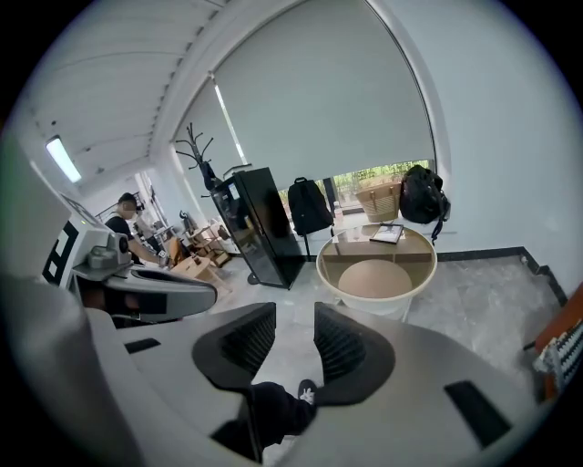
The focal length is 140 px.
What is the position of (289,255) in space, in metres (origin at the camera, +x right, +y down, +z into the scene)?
(-0.046, 0.202, 1.364)

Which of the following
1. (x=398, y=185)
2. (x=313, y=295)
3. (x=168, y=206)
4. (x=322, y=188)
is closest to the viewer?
(x=398, y=185)

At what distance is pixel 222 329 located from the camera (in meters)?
0.063

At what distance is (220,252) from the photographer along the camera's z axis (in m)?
2.463

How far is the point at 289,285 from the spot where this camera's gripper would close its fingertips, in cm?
128.4

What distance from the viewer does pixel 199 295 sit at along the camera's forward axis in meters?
0.117

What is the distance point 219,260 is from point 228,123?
2147mm

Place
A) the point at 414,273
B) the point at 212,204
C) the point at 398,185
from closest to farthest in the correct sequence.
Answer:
the point at 414,273 → the point at 398,185 → the point at 212,204

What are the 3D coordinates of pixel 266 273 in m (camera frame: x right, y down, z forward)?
(-0.273, 0.373, 1.333)

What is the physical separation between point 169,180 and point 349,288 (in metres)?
3.859

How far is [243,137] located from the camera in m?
1.364

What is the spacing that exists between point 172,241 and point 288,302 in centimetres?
235.0

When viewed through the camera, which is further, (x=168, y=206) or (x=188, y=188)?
(x=168, y=206)

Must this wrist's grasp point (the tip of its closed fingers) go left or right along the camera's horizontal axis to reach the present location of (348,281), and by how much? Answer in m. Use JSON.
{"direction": "right", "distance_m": 0.262}

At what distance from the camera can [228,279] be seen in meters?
1.878

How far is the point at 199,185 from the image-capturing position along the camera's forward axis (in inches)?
84.45

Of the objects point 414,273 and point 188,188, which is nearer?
point 414,273

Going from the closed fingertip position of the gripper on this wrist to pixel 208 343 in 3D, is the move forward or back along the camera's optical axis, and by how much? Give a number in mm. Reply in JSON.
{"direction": "back", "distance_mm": 59}

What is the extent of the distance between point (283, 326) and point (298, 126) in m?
1.733

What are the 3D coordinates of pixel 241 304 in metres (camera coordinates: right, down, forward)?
(-0.558, 0.735, 1.345)

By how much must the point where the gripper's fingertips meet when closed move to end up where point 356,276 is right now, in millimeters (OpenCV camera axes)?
(305, 143, 503)

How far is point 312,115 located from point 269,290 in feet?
5.735

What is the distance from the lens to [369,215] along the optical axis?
107.8cm

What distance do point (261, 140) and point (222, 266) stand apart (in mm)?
2121

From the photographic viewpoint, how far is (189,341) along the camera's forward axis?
0.147 feet

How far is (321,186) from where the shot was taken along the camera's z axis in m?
1.331
